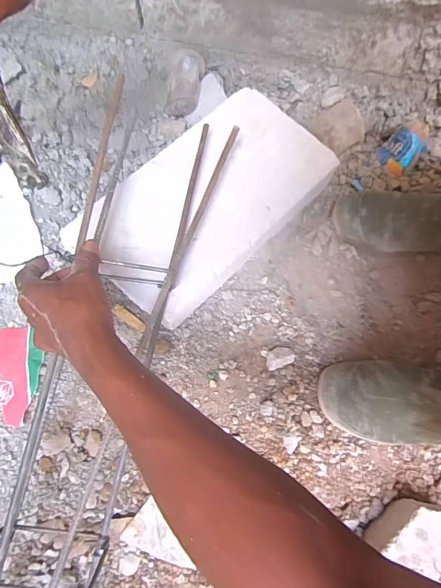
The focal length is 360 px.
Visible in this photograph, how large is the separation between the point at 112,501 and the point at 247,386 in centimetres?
22.4

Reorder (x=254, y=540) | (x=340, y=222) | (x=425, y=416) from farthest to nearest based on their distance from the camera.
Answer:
(x=340, y=222) → (x=425, y=416) → (x=254, y=540)

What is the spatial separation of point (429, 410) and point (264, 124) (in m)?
0.458

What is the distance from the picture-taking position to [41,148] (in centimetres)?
60.8

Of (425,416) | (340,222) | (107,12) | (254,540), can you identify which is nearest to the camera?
(254,540)

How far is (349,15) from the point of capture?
52.6 cm

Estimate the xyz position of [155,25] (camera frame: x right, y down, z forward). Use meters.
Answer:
(-0.109, -0.451, 0.608)

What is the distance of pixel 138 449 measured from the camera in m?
0.239

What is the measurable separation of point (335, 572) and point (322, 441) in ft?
1.130

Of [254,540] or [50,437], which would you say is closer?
[254,540]

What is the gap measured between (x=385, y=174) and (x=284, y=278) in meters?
0.257

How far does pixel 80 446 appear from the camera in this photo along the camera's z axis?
0.492 m

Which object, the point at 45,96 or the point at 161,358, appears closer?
the point at 161,358

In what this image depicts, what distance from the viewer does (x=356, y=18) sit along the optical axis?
1.731ft

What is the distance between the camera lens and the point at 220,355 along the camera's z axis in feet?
1.756

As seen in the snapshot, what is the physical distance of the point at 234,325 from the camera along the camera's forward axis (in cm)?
53.6

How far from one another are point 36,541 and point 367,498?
43.3 cm

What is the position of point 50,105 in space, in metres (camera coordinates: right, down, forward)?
(-0.300, -0.332, 0.637)

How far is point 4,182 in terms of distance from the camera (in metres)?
0.578

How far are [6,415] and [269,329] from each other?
38.7 centimetres

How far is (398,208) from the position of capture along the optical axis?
530mm

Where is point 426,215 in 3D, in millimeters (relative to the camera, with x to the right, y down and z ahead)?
(297, -112, 522)

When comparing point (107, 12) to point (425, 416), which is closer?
point (425, 416)
